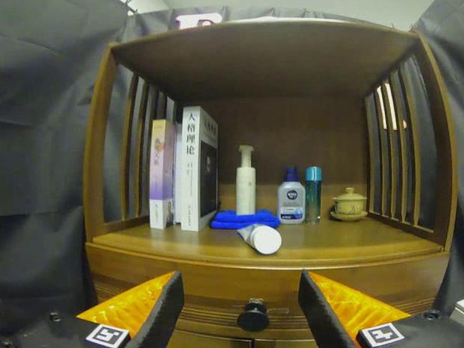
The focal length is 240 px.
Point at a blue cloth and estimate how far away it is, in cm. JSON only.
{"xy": [243, 219], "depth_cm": 46.8}
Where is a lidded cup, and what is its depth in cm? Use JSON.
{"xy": [349, 204], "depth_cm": 50.1}
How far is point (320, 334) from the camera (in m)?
0.092
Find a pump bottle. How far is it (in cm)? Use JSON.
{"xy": [246, 180], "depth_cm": 52.7}
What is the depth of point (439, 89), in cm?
25.0
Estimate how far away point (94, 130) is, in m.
0.322
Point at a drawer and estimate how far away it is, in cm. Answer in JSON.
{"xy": [210, 288], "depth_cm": 27.5}
